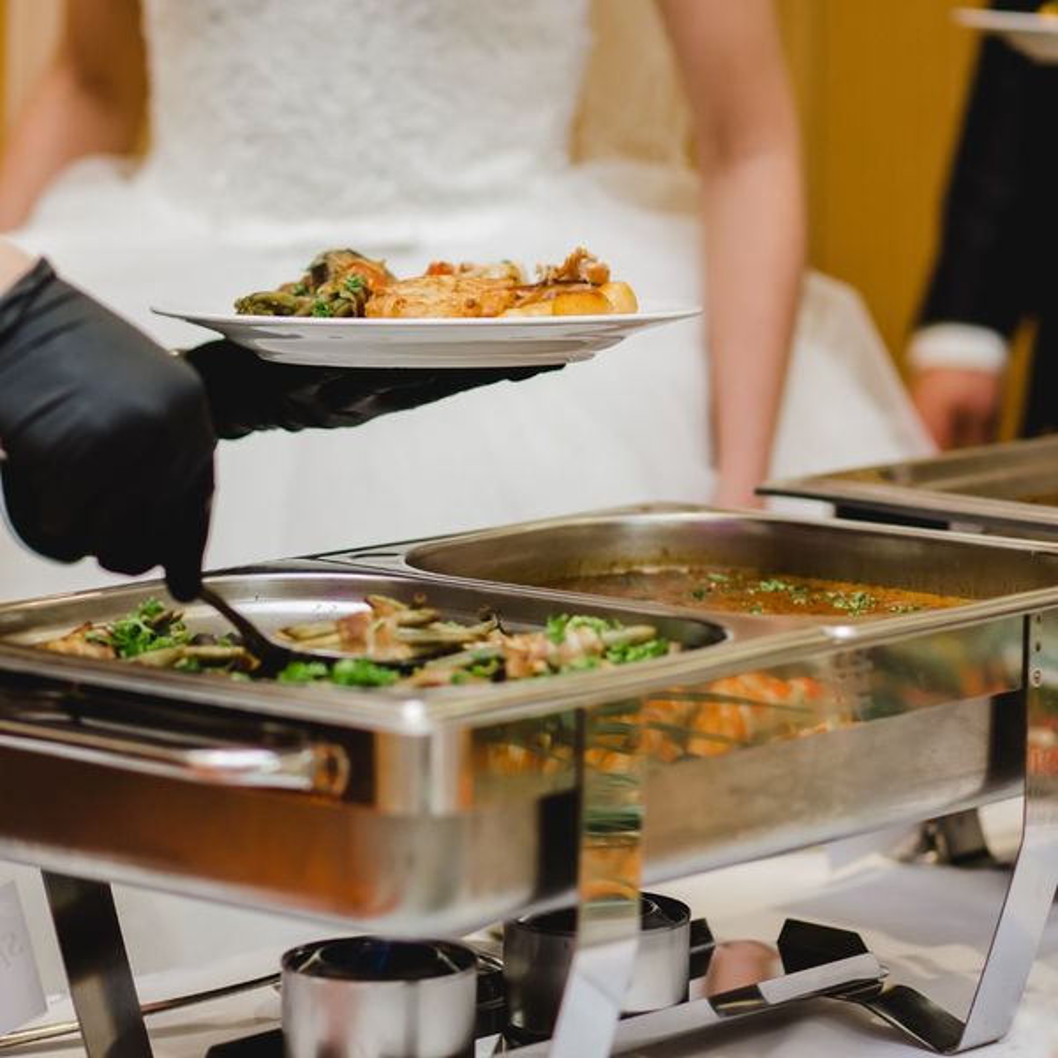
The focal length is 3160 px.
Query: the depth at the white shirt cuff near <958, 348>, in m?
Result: 2.755
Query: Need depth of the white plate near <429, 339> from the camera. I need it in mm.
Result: 1442
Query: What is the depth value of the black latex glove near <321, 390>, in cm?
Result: 155.5
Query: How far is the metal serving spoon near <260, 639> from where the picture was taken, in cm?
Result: 137.0
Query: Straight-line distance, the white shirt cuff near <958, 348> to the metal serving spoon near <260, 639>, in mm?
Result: 1484
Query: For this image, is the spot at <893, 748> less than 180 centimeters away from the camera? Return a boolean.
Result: True
